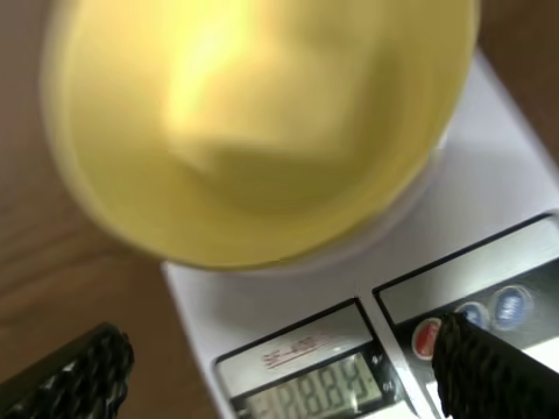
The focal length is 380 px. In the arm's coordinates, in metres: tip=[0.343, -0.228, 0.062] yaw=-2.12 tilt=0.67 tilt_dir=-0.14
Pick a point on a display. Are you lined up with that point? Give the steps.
Display: at (313, 378)
Where the gripper would land if lowered vertically: (322, 317)
Gap right in the image: about -0.004 m
Gap up in the image: about -0.024 m
Image right, in the arm's axes = (cos(yaw), sin(yaw)) = (cos(-2.12), sin(-2.12)) = (-0.522, -0.853)
Image up, in the arm's axes = (-sin(yaw), cos(yaw)) = (0.853, -0.522)
Move = gap right * image right + gap up * image up = -0.004 * (-0.522, -0.853) + (-0.024) * (0.853, -0.522) = (-0.018, 0.016) m
Target = tip + move = (0.343, -0.228) + (-0.018, 0.016) = (0.325, -0.212) m
Distance to move = sqrt((-0.018)^2 + 0.016^2) = 0.024 m
Lined up (within 0.02 m)? 0.024 >= 0.02, so no
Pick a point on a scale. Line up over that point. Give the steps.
Scale: at (466, 221)
Where the gripper would land if lowered vertically: (322, 317)
Gap right in the image: about 0.053 m
Gap up in the image: about 0.036 m
Image right, in the arm's axes = (cos(yaw), sin(yaw)) = (cos(-2.12), sin(-2.12)) = (-0.522, -0.853)
Image up, in the arm's axes = (-sin(yaw), cos(yaw)) = (0.853, -0.522)
Move = gap right * image right + gap up * image up = 0.053 * (-0.522, -0.853) + 0.036 * (0.853, -0.522) = (0.003, -0.064) m
Target = tip + move = (0.343, -0.228) + (0.003, -0.064) = (0.346, -0.292) m
Distance to move = sqrt(0.003^2 + (-0.064)^2) = 0.064 m
Lined up to begin with (within 0.02 m)? 0.064 >= 0.02, so no
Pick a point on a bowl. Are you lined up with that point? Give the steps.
Bowl: at (255, 128)
Where the gripper would land if lowered vertically: (322, 317)
Gap right in the image: about -0.021 m
Gap up in the image: about 0.072 m
Image right, in the arm's axes = (cos(yaw), sin(yaw)) = (cos(-2.12), sin(-2.12)) = (-0.522, -0.853)
Image up, in the arm's axes = (-sin(yaw), cos(yaw)) = (0.853, -0.522)
Move = gap right * image right + gap up * image up = -0.021 * (-0.522, -0.853) + 0.072 * (0.853, -0.522) = (0.072, -0.020) m
Target = tip + move = (0.343, -0.228) + (0.072, -0.020) = (0.415, -0.248) m
Distance to move = sqrt(0.072^2 + (-0.020)^2) = 0.075 m
Lined up (within 0.02 m)? 0.075 >= 0.02, so no
